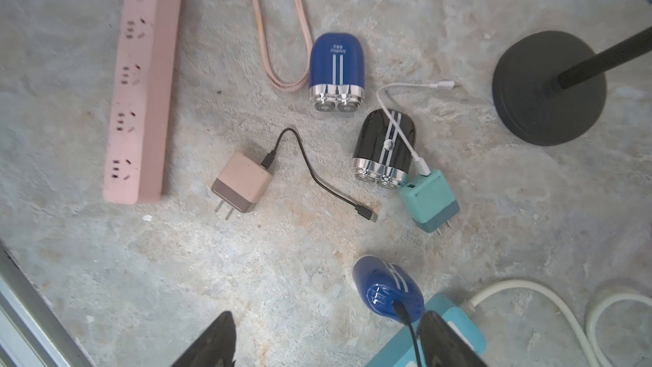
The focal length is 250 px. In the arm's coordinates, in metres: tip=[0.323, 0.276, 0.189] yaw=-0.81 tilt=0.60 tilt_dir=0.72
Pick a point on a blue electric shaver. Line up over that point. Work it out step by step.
Blue electric shaver: pixel (390, 292)
Spot straight below the gripper: (322, 255)
Gap right in the image ~ 0.052 m
Gap up in the image ~ -0.016 m
Image right, in the arm's axes = (cos(yaw), sin(yaw)) = (cos(-0.81), sin(-0.81)) = (0.689, -0.724)
Image up, in the arm's axes = (-sin(yaw), cos(yaw)) = (0.724, 0.689)
Move = gap right * image right + gap up * image up = 0.052 * (0.689, -0.724) + (-0.016) * (0.724, 0.689) = (0.024, -0.049) m
New position = tip + move = (0.323, 0.276) + (0.024, -0.049) = (0.347, 0.227) m
Distance to move = sqrt(0.024**2 + (-0.049)**2) = 0.055 m
Lined up before moving (within 0.02 m)? 0.055 >= 0.02, so no
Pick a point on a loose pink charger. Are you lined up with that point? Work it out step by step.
Loose pink charger: pixel (241, 182)
Spot straight below the gripper: (322, 255)
Gap right in the image ~ -0.080 m
Gap up in the image ~ 0.067 m
Image right, in the arm's axes = (cos(yaw), sin(yaw)) = (cos(-0.81), sin(-0.81)) = (0.689, -0.724)
Image up, in the arm's axes = (-sin(yaw), cos(yaw)) = (0.724, 0.689)
Move = gap right * image right + gap up * image up = -0.080 * (0.689, -0.724) + 0.067 * (0.724, 0.689) = (-0.007, 0.104) m
New position = tip + move = (0.323, 0.276) + (-0.007, 0.104) = (0.316, 0.380) m
Distance to move = sqrt((-0.007)**2 + 0.104**2) = 0.104 m
Lined up (within 0.02 m)? 0.104 >= 0.02, so no
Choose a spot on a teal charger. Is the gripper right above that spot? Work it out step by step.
Teal charger: pixel (428, 201)
Spot straight below the gripper: (322, 255)
Gap right in the image ~ 0.099 m
Gap up in the image ~ 0.052 m
Image right, in the arm's axes = (cos(yaw), sin(yaw)) = (cos(-0.81), sin(-0.81)) = (0.689, -0.724)
Image up, in the arm's axes = (-sin(yaw), cos(yaw)) = (0.724, 0.689)
Move = gap right * image right + gap up * image up = 0.099 * (0.689, -0.724) + 0.052 * (0.724, 0.689) = (0.106, -0.036) m
New position = tip + move = (0.323, 0.276) + (0.106, -0.036) = (0.429, 0.240) m
Distance to move = sqrt(0.106**2 + (-0.036)**2) = 0.112 m
Lined up (within 0.02 m)? 0.112 >= 0.02, so no
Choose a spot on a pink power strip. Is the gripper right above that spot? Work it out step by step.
Pink power strip: pixel (140, 90)
Spot straight below the gripper: (322, 255)
Gap right in the image ~ -0.175 m
Gap up in the image ~ 0.147 m
Image right, in the arm's axes = (cos(yaw), sin(yaw)) = (cos(-0.81), sin(-0.81)) = (0.689, -0.724)
Image up, in the arm's axes = (-sin(yaw), cos(yaw)) = (0.724, 0.689)
Move = gap right * image right + gap up * image up = -0.175 * (0.689, -0.724) + 0.147 * (0.724, 0.689) = (-0.014, 0.228) m
New position = tip + move = (0.323, 0.276) + (-0.014, 0.228) = (0.309, 0.504) m
Distance to move = sqrt((-0.014)**2 + 0.228**2) = 0.228 m
Lined up (within 0.02 m)? 0.228 >= 0.02, so no
